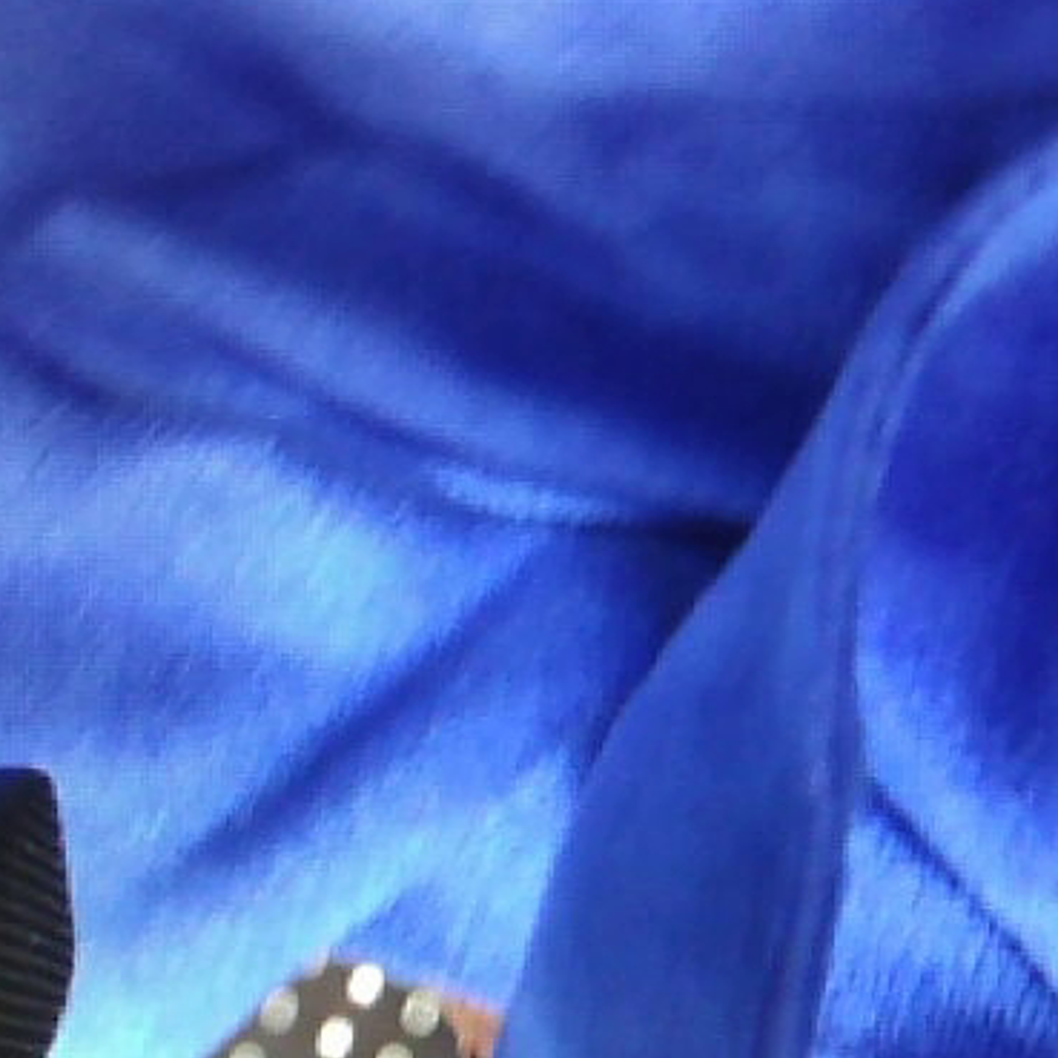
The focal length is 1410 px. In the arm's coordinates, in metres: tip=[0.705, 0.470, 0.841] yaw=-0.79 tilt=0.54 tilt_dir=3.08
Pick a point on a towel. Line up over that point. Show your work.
Towel: at (526, 385)
Spot straight below the gripper: (572, 865)
Gap right in the picture ≈ -0.023 m
Gap up in the picture ≈ 0.018 m
Picture right, in the arm's axes = (cos(yaw), sin(yaw)) = (cos(-0.79), sin(-0.79)) = (0.704, -0.710)
Picture up, in the arm's axes = (-sin(yaw), cos(yaw)) = (0.710, 0.704)
Move = gap right × picture right + gap up × picture up = -0.023 × (0.704, -0.710) + 0.018 × (0.710, 0.704) = (-0.003, 0.029) m
Goal = tip + move = (0.705, 0.470) + (-0.003, 0.029) = (0.702, 0.499) m
Length of the move = √((-0.003)² + 0.029²) = 0.029 m
Lined up to begin with (within 0.02 m)? 0.029 ≥ 0.02, so no
